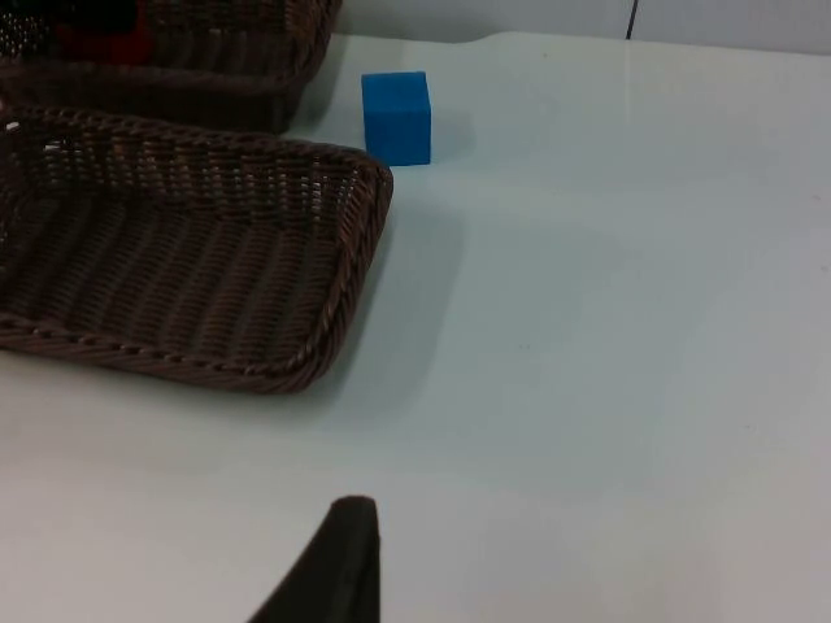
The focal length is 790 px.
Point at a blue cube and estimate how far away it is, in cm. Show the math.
Pixel: (396, 117)
Edges: (395, 73), (399, 165)
Size in pixels = √((399 - 395)² + (165 - 73)²) = 92 px
Real size ≈ 6.6 cm
Depth = focal length · real size / size in pixels = 790 · 6.6 / 92 = 56.7 cm
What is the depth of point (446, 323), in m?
0.503
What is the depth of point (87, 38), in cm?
61.6
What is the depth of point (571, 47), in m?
0.711
